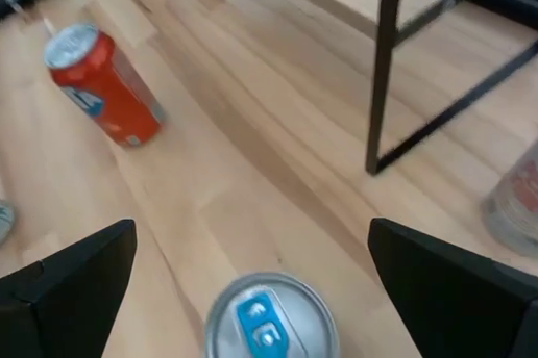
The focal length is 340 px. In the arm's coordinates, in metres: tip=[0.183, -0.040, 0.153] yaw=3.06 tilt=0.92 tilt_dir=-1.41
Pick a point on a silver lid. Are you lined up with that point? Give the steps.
Silver lid: at (68, 47)
Going straight down, the gripper lands at: (308, 308)
Gap right in the picture ~ -0.162 m
Gap up in the picture ~ 0.195 m
Picture right, in the arm's axes = (cos(yaw), sin(yaw)) = (cos(3.06), sin(3.06)) = (-0.997, 0.082)
Picture up, in the arm's axes = (-sin(yaw), cos(yaw)) = (-0.082, -0.997)
Move = gap right * picture right + gap up * picture up = -0.162 * (-0.997, 0.082) + 0.195 * (-0.082, -0.997) = (0.146, -0.208) m
New position = tip + move = (0.183, -0.040) + (0.146, -0.208) = (0.329, -0.248) m
Distance to move = sqrt(0.146**2 + (-0.208)**2) = 0.254 m
Lined up (within 0.02 m)? 0.254 >= 0.02, so no
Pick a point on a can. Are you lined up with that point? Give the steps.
Can: at (270, 321)
Going straight down, the gripper lands at: (308, 308)
Gap right in the picture ~ -0.003 m
Gap up in the picture ~ -0.023 m
Picture right, in the arm's axes = (cos(yaw), sin(yaw)) = (cos(3.06), sin(3.06)) = (-0.997, 0.082)
Picture up, in the arm's axes = (-sin(yaw), cos(yaw)) = (-0.082, -0.997)
Move = gap right * picture right + gap up * picture up = -0.003 * (-0.997, 0.082) + (-0.023) * (-0.082, -0.997) = (0.005, 0.023) m
New position = tip + move = (0.183, -0.040) + (0.005, 0.023) = (0.188, -0.017) m
Distance to move = sqrt(0.005**2 + 0.023**2) = 0.024 m
Lined up (within 0.02 m)? 0.024 >= 0.02, so no
